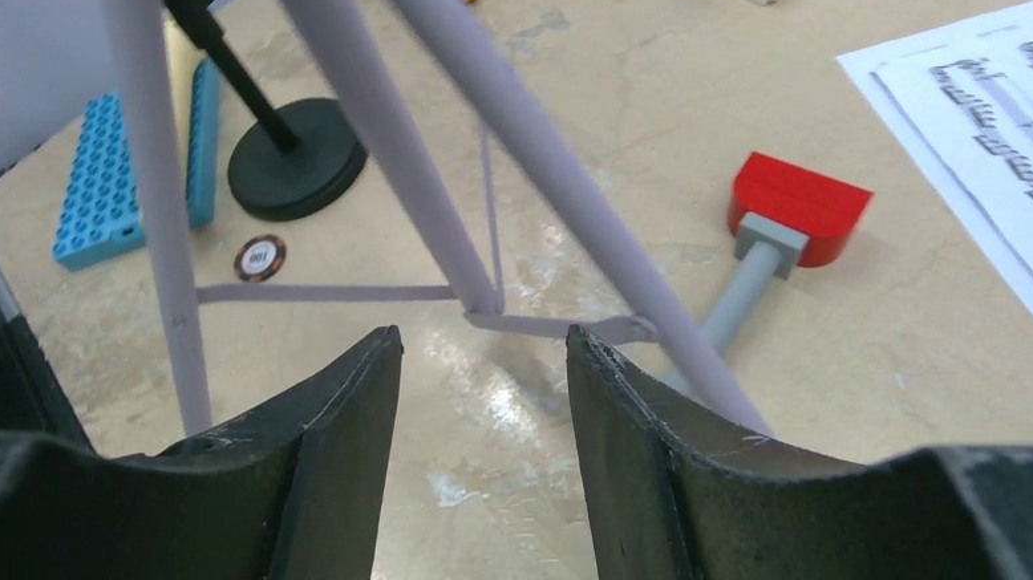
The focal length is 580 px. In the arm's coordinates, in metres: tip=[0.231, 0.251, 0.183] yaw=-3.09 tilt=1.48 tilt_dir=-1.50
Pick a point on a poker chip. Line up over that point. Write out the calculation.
Poker chip: pixel (260, 258)
Going straight down, the gripper lands at: (565, 528)
Offset right in the picture: about -0.198 m
Offset up in the picture: about 0.188 m
Picture right, in the arm's axes = (cos(yaw), sin(yaw)) = (cos(-3.09), sin(-3.09)) = (-0.999, -0.052)
Picture up, in the arm's axes = (-sin(yaw), cos(yaw)) = (0.052, -0.999)
Move = offset right * picture right + offset up * picture up = -0.198 * (-0.999, -0.052) + 0.188 * (0.052, -0.999) = (0.208, -0.178) m
Target = tip + move = (0.231, 0.251) + (0.208, -0.178) = (0.439, 0.073) m
Length of the move = sqrt(0.208^2 + (-0.178)^2) = 0.274 m
Lined up before moving (within 0.02 m)? 0.274 >= 0.02, so no
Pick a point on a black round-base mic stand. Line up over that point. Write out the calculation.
Black round-base mic stand: pixel (296, 165)
Going straight down, the gripper lands at: (565, 528)
Offset right in the picture: about -0.172 m
Offset up in the picture: about 0.254 m
Picture right, in the arm's axes = (cos(yaw), sin(yaw)) = (cos(-3.09), sin(-3.09)) = (-0.999, -0.052)
Picture up, in the arm's axes = (-sin(yaw), cos(yaw)) = (0.052, -0.999)
Move = offset right * picture right + offset up * picture up = -0.172 * (-0.999, -0.052) + 0.254 * (0.052, -0.999) = (0.185, -0.245) m
Target = tip + move = (0.231, 0.251) + (0.185, -0.245) = (0.416, 0.006) m
Length of the move = sqrt(0.185^2 + (-0.245)^2) = 0.307 m
Lined up before moving (within 0.02 m)? 0.307 >= 0.02, so no
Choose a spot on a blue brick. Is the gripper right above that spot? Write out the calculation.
Blue brick: pixel (100, 234)
Going straight down, the gripper lands at: (565, 528)
Offset right in the picture: about -0.332 m
Offset up in the picture: about 0.221 m
Picture right, in the arm's axes = (cos(yaw), sin(yaw)) = (cos(-3.09), sin(-3.09)) = (-0.999, -0.052)
Picture up, in the arm's axes = (-sin(yaw), cos(yaw)) = (0.052, -0.999)
Move = offset right * picture right + offset up * picture up = -0.332 * (-0.999, -0.052) + 0.221 * (0.052, -0.999) = (0.343, -0.204) m
Target = tip + move = (0.231, 0.251) + (0.343, -0.204) = (0.574, 0.047) m
Length of the move = sqrt(0.343^2 + (-0.204)^2) = 0.399 m
Lined up (within 0.02 m)? 0.399 >= 0.02, so no
